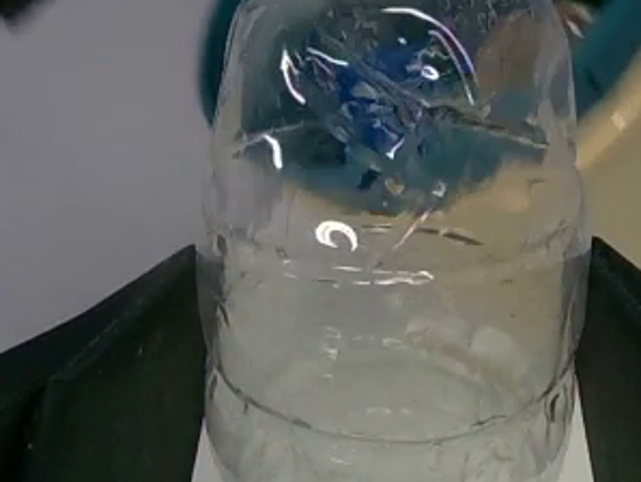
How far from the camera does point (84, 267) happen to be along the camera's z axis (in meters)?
0.77

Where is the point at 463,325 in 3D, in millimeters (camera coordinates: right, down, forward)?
(20, 12, 118)

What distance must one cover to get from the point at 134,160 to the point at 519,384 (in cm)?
64.7

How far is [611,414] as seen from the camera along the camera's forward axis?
11.6 centimetres

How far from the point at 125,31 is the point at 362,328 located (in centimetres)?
60.1

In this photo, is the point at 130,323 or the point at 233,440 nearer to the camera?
the point at 130,323

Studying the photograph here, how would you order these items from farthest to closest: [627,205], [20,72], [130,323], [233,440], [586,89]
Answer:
[20,72]
[627,205]
[586,89]
[233,440]
[130,323]

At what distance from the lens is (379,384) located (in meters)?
0.12

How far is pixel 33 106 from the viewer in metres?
0.67

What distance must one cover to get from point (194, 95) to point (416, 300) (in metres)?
0.64

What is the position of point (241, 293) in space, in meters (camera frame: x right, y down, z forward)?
(-0.011, 0.007, 0.123)

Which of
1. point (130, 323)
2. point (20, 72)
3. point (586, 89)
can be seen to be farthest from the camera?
point (20, 72)

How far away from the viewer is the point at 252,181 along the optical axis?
0.12 meters

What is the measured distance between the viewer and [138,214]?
768mm

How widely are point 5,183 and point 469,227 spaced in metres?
0.64

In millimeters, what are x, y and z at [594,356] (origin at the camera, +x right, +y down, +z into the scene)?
(42, 18, 127)

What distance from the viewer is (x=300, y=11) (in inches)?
4.52

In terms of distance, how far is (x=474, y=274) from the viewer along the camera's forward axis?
11.6 cm

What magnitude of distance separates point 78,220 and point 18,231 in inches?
1.85

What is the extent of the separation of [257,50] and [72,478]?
0.06 meters

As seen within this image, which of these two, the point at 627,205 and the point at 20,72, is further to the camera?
the point at 20,72

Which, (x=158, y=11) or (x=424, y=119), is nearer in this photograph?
(x=424, y=119)

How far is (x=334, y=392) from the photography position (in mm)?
120
